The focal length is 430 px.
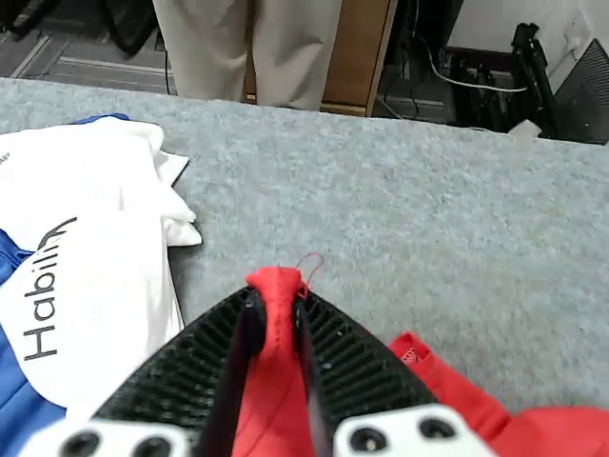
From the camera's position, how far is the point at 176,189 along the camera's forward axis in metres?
0.365

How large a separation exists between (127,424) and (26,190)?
33.7 centimetres

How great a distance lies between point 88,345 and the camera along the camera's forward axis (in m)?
0.264

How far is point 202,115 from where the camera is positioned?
417mm

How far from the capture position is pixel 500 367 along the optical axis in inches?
10.51

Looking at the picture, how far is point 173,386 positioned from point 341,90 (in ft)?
3.231

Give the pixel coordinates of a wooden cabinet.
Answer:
[362,49]

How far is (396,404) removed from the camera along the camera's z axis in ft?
0.276

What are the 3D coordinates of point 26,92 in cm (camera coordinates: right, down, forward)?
(-28.6, -14.0, 46.5)

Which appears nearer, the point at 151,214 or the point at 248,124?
the point at 151,214

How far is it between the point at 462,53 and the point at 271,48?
893 millimetres

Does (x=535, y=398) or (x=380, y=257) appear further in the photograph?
(x=380, y=257)

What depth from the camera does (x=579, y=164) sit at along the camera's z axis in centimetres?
35.6

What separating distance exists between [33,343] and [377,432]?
263mm

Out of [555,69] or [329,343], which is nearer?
[329,343]

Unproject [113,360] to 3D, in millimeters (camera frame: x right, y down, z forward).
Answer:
(-108, 82, 262)

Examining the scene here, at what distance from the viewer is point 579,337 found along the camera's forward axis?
27.5cm

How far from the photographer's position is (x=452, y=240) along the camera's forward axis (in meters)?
0.321
